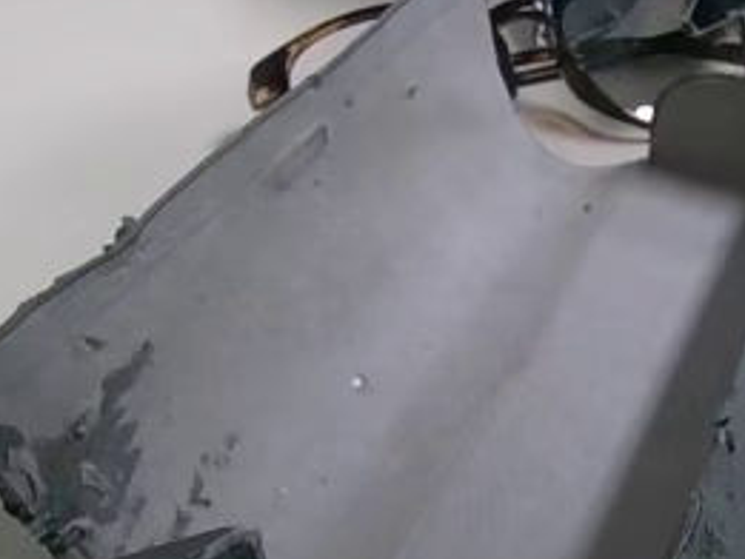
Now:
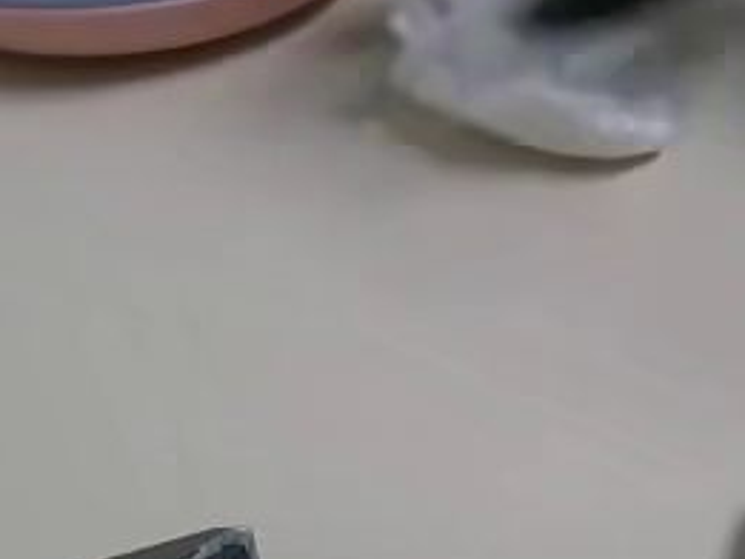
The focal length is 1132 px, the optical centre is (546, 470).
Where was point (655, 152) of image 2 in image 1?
out of view
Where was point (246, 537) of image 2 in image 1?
on the gripper
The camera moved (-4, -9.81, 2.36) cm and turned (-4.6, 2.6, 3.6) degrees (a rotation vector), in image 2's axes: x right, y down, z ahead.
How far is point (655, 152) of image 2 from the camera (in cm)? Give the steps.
In image 1: out of view, so can't triangulate
Depth by eye ≈ 32.2 cm
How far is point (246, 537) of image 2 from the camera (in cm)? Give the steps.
In image 1: it moves with the camera, so can't triangulate
Depth by eye ≈ 10.0 cm
